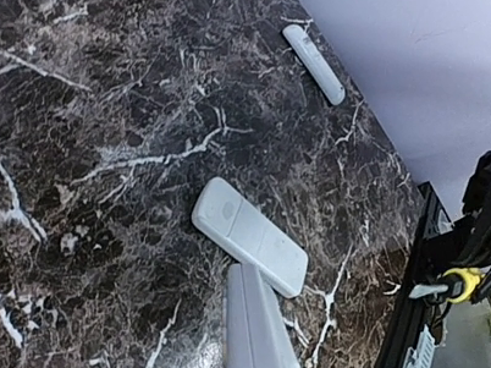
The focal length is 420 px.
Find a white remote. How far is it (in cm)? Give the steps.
Pixel: (321, 72)
Endpoints: (289, 25), (341, 101)
Span in the image = √((341 − 289)² + (101 − 25)²) = 92 px
Physical span ≈ 14.2 cm
Distance from the camera = focal length × physical span ÷ span in the image = 420 × 14.2 ÷ 92 = 64.8 cm
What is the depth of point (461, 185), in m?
0.819
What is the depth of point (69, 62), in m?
0.317
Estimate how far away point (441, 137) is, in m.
0.794
